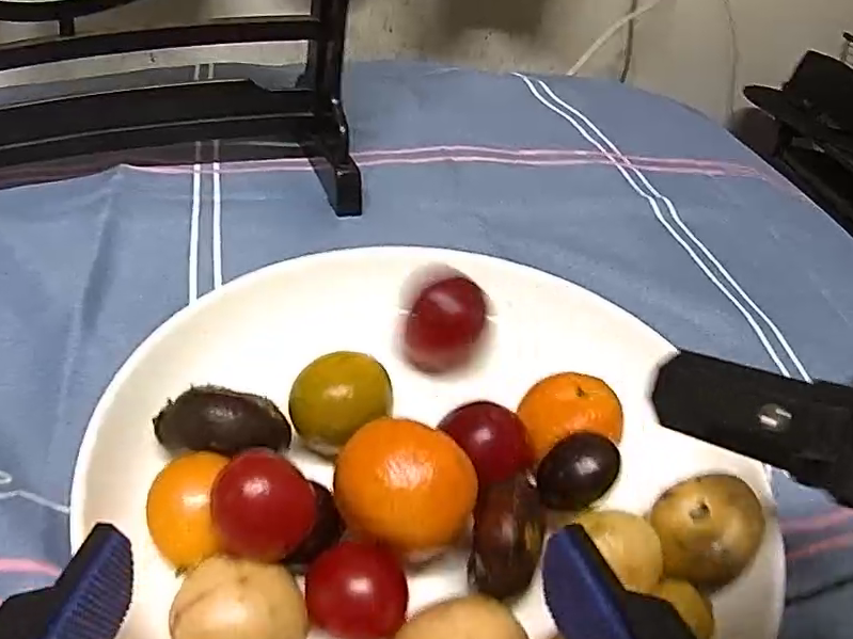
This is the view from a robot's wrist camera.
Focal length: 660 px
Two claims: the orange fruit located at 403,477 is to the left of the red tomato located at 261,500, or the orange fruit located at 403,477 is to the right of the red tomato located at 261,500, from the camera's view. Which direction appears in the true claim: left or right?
Right.
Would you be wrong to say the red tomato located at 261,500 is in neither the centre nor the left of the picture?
Yes.
